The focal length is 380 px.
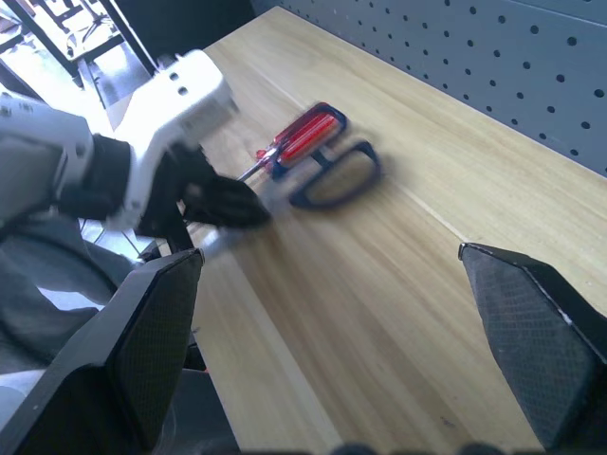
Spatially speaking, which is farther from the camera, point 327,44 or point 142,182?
point 327,44

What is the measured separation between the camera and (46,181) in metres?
0.22

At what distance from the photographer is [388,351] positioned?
0.750 feet

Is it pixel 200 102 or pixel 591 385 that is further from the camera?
pixel 200 102

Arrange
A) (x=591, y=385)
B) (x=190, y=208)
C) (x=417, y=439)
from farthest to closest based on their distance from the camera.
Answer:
(x=190, y=208), (x=417, y=439), (x=591, y=385)

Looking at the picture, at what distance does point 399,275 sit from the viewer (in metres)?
0.25

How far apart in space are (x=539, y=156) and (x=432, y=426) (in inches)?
8.00

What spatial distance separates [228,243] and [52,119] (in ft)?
0.49

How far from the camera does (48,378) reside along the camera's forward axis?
0.190 feet

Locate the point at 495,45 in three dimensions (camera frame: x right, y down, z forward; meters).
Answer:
(0.141, -0.129, 0.262)

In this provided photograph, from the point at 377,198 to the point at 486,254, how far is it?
203 mm

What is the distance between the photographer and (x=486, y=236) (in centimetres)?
24.9

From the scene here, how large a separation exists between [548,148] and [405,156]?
0.337 feet

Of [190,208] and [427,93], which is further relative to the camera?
[427,93]

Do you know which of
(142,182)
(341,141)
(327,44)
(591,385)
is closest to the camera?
(591,385)

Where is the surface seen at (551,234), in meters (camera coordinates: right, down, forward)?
(0.163, 0.004, 0.237)

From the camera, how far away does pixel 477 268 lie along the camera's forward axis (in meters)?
0.10

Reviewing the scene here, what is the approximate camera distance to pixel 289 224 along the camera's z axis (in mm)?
306

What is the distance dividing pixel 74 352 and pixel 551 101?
0.986ft

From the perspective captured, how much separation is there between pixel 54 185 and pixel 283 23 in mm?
410

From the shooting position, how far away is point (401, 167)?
11.93 inches

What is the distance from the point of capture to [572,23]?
0.688 feet

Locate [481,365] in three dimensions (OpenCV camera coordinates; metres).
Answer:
(0.104, 0.078, 0.210)
